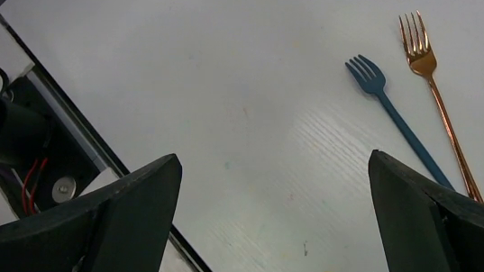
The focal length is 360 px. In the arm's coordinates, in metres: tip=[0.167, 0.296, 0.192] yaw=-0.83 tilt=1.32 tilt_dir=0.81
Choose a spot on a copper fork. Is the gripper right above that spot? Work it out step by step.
Copper fork: pixel (420, 54)
Spot straight below the gripper: (334, 219)
Offset right in the picture ~ 0.089 m
Offset up in the picture ~ 0.141 m
Picture right, in the arm's axes = (cos(yaw), sin(yaw)) = (cos(-0.83), sin(-0.83)) = (0.675, -0.738)
Picture up, in the arm's axes = (-sin(yaw), cos(yaw)) = (0.738, 0.675)
Move = offset right * picture right + offset up * picture up = 0.089 * (0.675, -0.738) + 0.141 * (0.738, 0.675) = (0.164, 0.029) m
New position = tip + move = (0.167, 0.296) + (0.164, 0.029) = (0.331, 0.325) m
Distance to move = sqrt(0.164**2 + 0.029**2) = 0.167 m
Lined up (within 0.02 m)? 0.167 >= 0.02, so no
